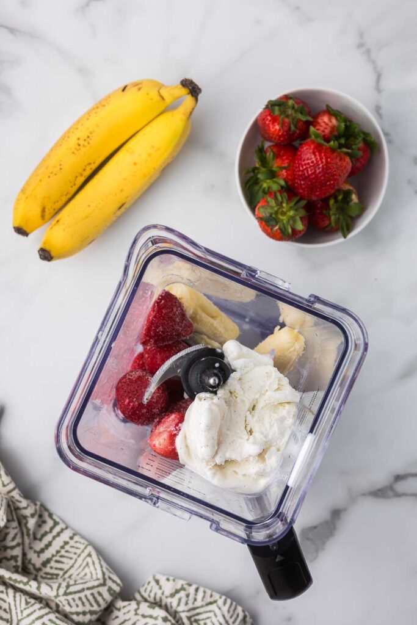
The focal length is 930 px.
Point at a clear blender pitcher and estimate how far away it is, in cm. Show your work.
Position in the image: (256, 320)
Edges: (155, 226), (281, 598)
Apparent size = sqrt((281 - 155)^2 + (598 - 226)^2) = 393 px
True size ≈ 29.0 cm
Distance from the camera = focal length * true size / apparent size = 930 * 29.0 / 393 = 68.6 cm
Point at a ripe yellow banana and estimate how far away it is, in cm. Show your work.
Position in the image: (88, 149)
Edges: (13, 221), (185, 81)
Apparent size = sqrt((185 - 13)^2 + (221 - 81)^2) = 222 px
True size ≈ 18.3 cm
Distance from the camera = focal length * true size / apparent size = 930 * 18.3 / 222 = 76.7 cm
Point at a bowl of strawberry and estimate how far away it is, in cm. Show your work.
Position in the image: (312, 167)
Edges: (295, 242), (329, 90)
Apparent size = sqrt((329 - 295)^2 + (242 - 90)^2) = 156 px
True size ≈ 12.4 cm
Distance from the camera = focal length * true size / apparent size = 930 * 12.4 / 156 = 73.9 cm
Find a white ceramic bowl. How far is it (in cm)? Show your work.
Position in the image: (361, 180)
Edges: (261, 109), (380, 203)
Apparent size = sqrt((380 - 261)^2 + (203 - 109)^2) = 152 px
True size ≈ 12.2 cm
Distance from the camera = focal length * true size / apparent size = 930 * 12.2 / 152 = 74.6 cm
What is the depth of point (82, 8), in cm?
79.7
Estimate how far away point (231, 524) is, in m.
0.676
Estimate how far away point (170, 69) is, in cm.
79.3
